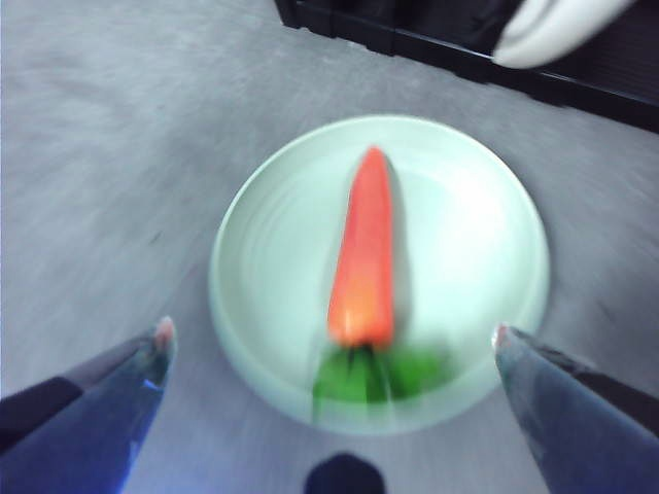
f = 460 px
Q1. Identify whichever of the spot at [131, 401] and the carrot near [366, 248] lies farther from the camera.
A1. carrot near [366, 248]

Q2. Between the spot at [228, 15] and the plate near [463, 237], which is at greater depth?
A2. spot at [228, 15]

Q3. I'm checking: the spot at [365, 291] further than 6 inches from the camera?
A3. Yes

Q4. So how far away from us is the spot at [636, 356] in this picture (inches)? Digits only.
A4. 9.9

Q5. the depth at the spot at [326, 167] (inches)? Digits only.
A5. 12.5

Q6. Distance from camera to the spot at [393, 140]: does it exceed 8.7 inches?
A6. Yes

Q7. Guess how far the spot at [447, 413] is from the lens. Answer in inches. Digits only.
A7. 10.2

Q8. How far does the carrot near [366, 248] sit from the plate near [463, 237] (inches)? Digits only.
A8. 2.7

